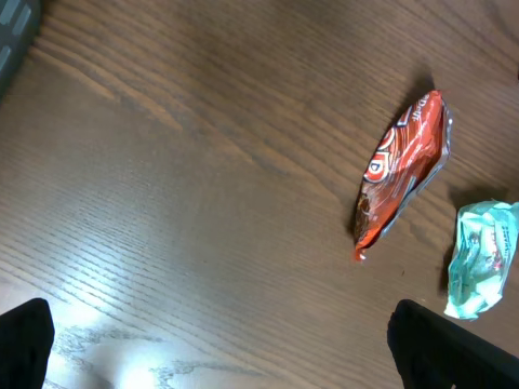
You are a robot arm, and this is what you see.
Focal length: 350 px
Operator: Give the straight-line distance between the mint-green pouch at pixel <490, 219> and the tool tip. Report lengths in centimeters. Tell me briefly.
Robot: The gap from the gripper tips to the mint-green pouch at pixel <490, 219> is around 33.0cm.
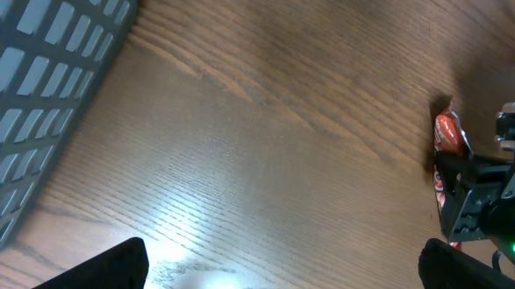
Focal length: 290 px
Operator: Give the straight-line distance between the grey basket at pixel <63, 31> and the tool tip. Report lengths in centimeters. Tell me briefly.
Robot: The gap from the gripper tips to the grey basket at pixel <63, 31> is around 19.9cm.
